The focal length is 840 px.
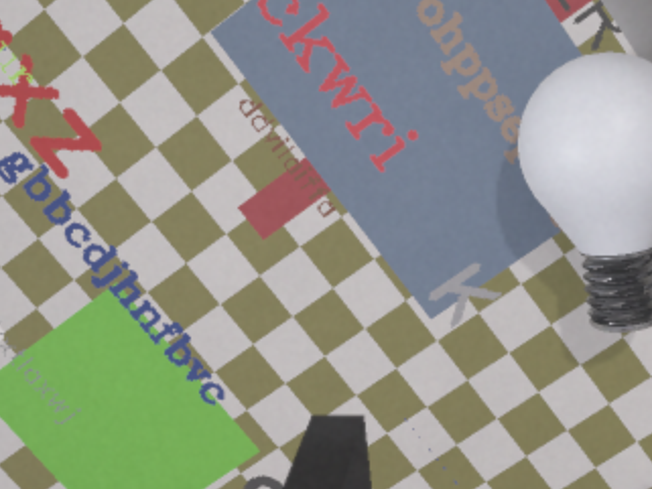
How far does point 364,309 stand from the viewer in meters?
0.17

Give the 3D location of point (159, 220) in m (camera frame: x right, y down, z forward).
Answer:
(-0.031, -0.005, 0.176)

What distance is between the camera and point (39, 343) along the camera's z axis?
0.620 feet

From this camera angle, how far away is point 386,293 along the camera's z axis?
16.8 cm

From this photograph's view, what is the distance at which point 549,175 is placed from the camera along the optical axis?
5.11 inches

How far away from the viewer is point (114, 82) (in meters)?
0.17

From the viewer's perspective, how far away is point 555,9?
148mm

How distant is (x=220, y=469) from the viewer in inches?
7.34

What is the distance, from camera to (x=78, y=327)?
0.610ft
